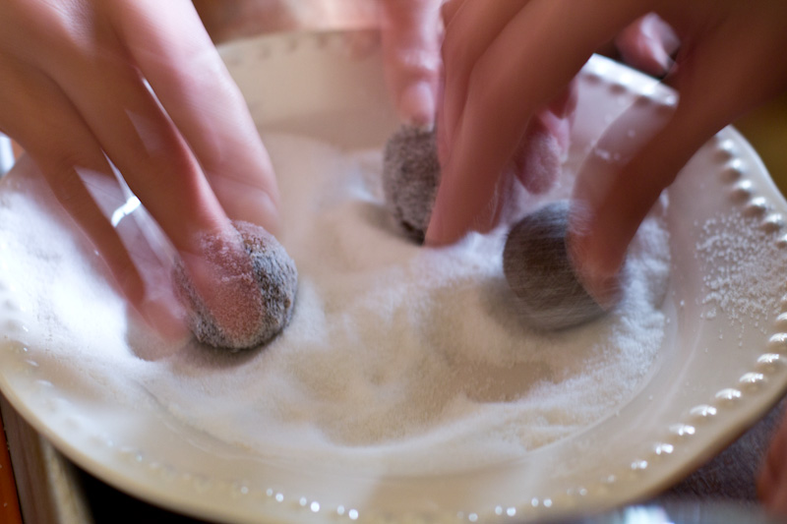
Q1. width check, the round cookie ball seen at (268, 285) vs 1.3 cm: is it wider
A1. Yes

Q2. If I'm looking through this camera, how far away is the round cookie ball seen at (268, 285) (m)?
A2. About 0.243 m from the camera.

